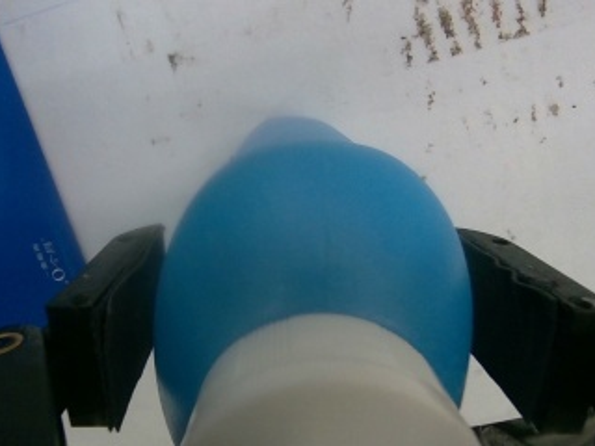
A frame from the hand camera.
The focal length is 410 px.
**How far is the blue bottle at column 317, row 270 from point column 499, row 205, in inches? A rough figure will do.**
about 8 inches

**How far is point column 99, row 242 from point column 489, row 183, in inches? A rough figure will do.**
about 9 inches

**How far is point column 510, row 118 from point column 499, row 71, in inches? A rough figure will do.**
about 1 inch

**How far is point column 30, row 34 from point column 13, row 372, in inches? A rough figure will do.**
about 8 inches

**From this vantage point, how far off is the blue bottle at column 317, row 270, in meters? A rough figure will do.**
about 0.07 meters

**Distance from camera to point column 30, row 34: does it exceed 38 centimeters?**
no

